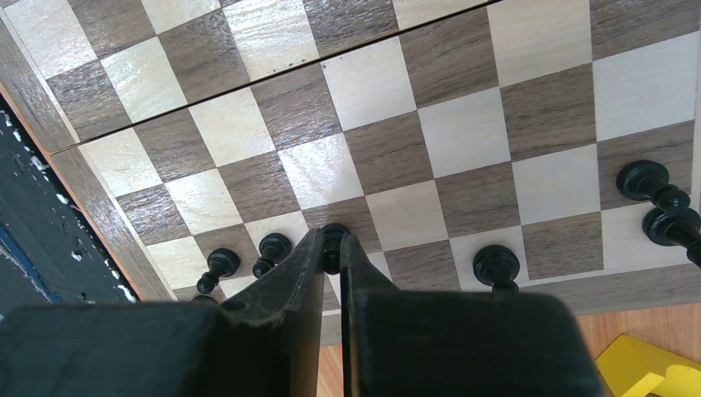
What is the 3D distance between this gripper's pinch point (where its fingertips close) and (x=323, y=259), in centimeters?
1.5

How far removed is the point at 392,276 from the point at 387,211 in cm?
3.6

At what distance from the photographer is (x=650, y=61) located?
0.119m

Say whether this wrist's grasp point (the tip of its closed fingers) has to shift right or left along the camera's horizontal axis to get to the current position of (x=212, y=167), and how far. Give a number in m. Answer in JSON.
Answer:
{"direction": "left", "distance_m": 0.056}

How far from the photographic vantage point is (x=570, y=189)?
141 millimetres

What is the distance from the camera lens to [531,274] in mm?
160

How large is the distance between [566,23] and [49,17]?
19.9 centimetres

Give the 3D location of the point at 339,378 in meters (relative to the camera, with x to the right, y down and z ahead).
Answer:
(-0.005, 0.126, 0.244)

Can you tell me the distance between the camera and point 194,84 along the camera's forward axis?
0.482 ft

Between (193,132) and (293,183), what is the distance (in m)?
0.049

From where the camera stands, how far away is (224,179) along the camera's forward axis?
0.163m

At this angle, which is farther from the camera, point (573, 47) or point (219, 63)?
point (219, 63)

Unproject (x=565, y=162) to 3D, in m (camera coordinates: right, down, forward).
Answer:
(0.085, -0.013, 0.137)

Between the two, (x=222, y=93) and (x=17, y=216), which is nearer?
(x=222, y=93)

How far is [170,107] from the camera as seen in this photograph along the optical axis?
153 millimetres

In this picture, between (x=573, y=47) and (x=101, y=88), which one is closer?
(x=573, y=47)

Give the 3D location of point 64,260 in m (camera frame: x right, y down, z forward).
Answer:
(-0.192, 0.044, 0.238)

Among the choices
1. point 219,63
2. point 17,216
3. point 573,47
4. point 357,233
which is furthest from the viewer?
point 17,216

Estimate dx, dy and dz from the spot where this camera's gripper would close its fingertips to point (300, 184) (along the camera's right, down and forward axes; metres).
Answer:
(-0.015, -0.023, 0.009)

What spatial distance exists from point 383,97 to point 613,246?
0.379 ft

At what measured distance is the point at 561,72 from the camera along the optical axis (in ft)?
0.409

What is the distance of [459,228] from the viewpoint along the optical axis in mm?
156

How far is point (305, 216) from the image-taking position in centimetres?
16.5

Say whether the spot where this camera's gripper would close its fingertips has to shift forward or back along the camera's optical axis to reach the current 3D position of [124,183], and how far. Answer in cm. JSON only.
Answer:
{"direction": "forward", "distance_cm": 2.4}

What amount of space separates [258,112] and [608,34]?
5.10 inches

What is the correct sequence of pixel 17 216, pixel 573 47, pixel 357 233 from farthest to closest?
pixel 17 216 → pixel 357 233 → pixel 573 47

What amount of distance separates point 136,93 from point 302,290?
0.406 feet
